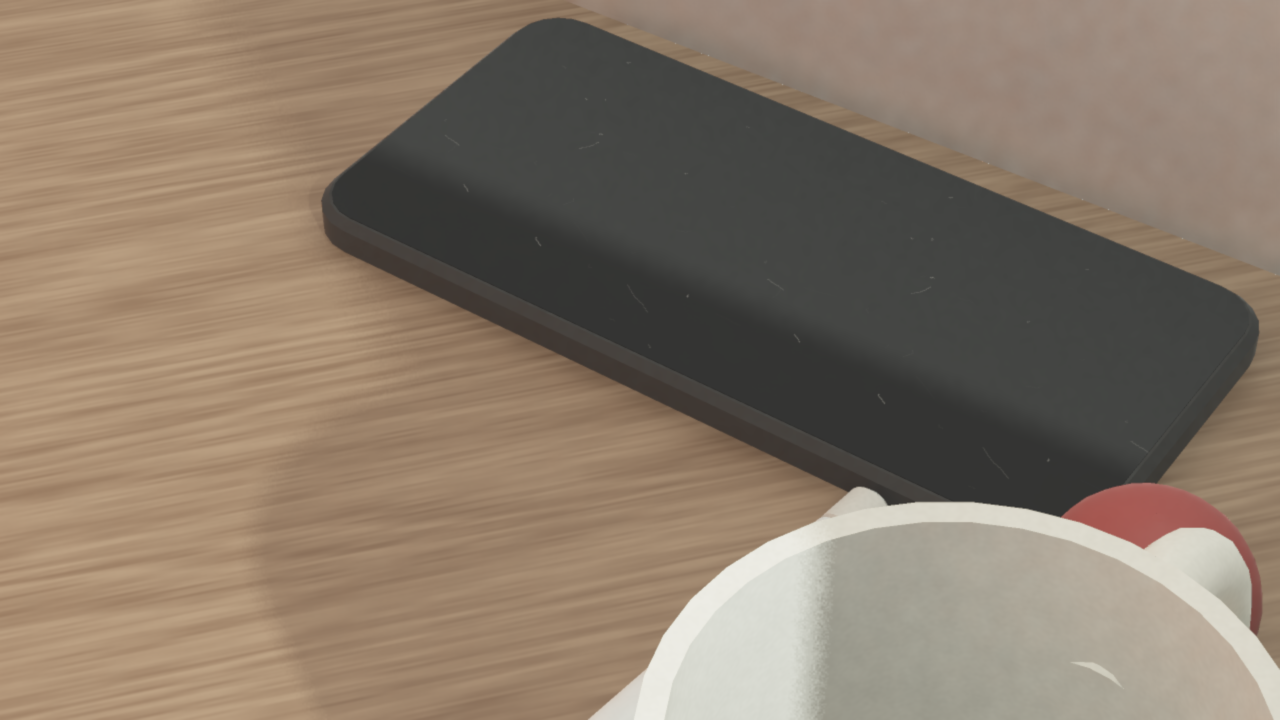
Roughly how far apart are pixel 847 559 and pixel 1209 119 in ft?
0.688

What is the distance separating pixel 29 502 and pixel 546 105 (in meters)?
0.126

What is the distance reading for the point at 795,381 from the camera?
471 mm

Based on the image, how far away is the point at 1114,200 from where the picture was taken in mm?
515

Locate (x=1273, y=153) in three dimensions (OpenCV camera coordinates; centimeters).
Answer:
(10.9, -3.5, 48.9)

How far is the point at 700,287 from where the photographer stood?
1.604 ft

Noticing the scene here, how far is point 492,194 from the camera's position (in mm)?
507

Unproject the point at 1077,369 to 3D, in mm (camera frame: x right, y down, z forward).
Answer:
(73, 2, 474)

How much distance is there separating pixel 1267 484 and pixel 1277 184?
0.190ft

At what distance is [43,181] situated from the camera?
1.715ft

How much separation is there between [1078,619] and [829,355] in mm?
168

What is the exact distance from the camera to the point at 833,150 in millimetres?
517

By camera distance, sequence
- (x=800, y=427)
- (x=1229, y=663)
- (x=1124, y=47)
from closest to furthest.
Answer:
1. (x=1229, y=663)
2. (x=800, y=427)
3. (x=1124, y=47)

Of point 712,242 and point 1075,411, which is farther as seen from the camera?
point 712,242

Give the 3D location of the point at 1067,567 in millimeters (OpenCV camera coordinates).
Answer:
(46, 22, 308)

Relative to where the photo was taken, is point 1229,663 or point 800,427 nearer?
point 1229,663

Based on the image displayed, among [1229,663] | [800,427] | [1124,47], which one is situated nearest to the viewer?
[1229,663]

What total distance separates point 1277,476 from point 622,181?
127mm

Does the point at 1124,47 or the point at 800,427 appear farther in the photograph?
the point at 1124,47

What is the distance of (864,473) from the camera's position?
457 mm

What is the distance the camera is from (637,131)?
52.1 centimetres

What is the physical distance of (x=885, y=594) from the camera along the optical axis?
31.4cm

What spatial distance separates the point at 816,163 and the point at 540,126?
0.168ft
